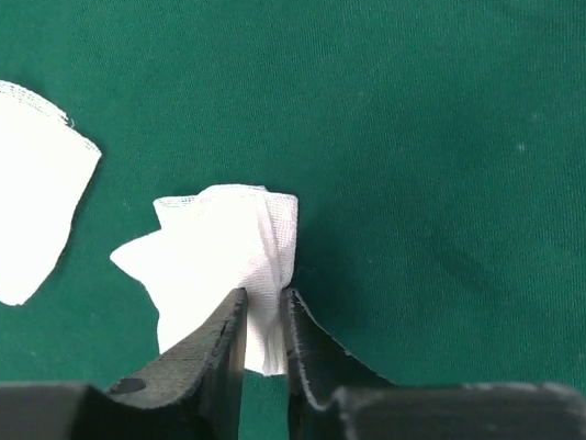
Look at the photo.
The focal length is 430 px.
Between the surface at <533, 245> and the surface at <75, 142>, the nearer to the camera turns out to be the surface at <533, 245>.
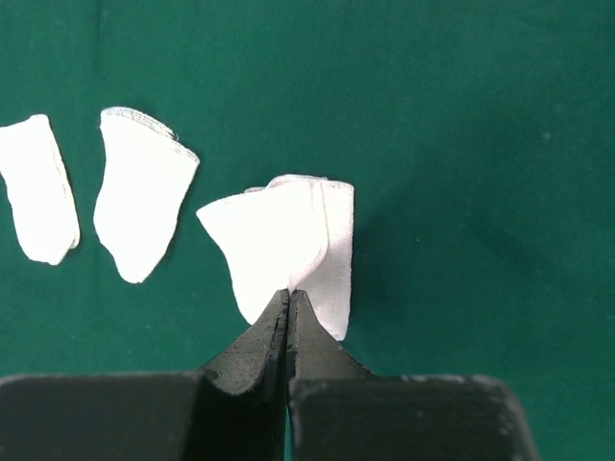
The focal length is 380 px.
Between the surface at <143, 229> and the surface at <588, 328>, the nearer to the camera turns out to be the surface at <588, 328>.
